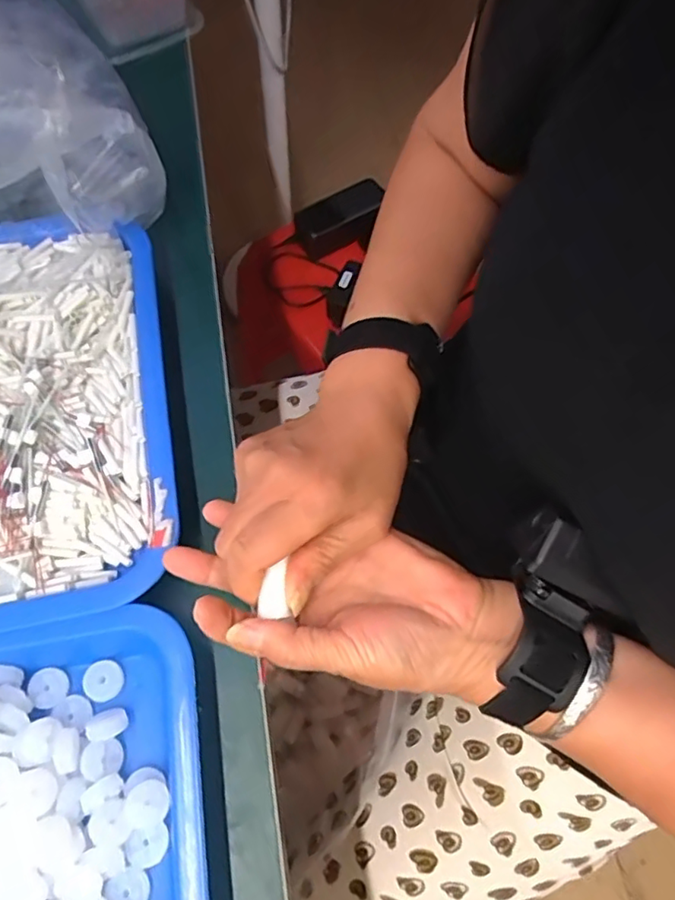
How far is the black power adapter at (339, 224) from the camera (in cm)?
77.2
